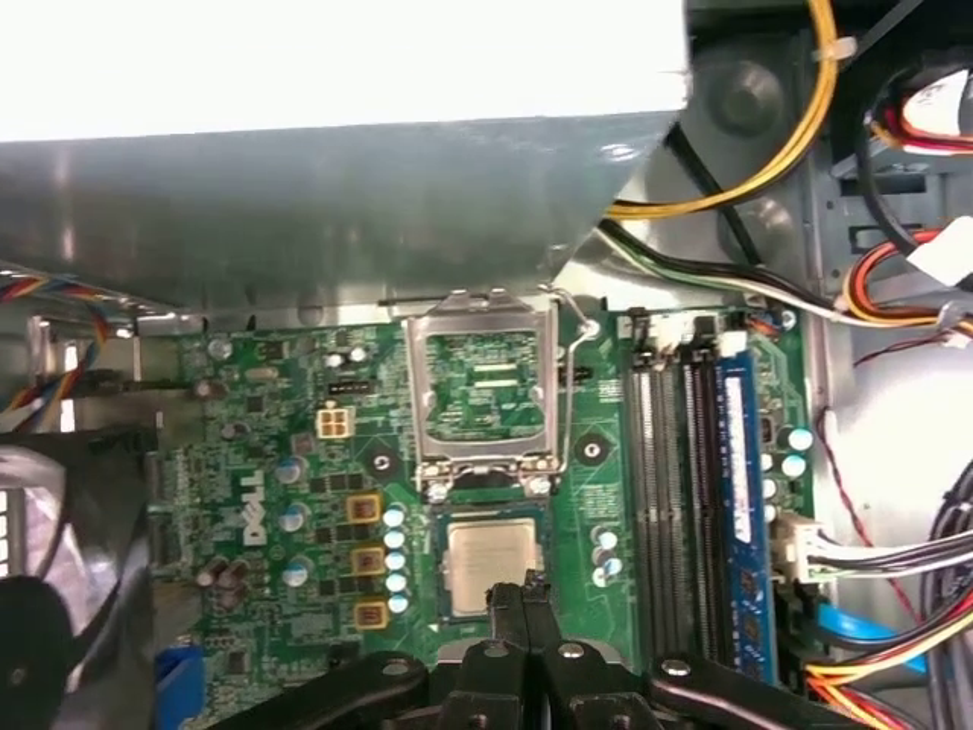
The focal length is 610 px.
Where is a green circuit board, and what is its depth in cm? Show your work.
Position in the image: (289, 487)
Endpoints: (189, 532), (626, 501)
Size in pixels = sqrt((626 - 189)^2 + (532 - 501)^2) = 438 px
Physical size: about 15.7 cm
Distance from the camera = focal length * physical size / size in pixels = 610 * 15.7 / 438 = 21.9 cm
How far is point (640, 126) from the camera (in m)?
0.082
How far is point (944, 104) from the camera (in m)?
0.163
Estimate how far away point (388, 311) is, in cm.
22.2
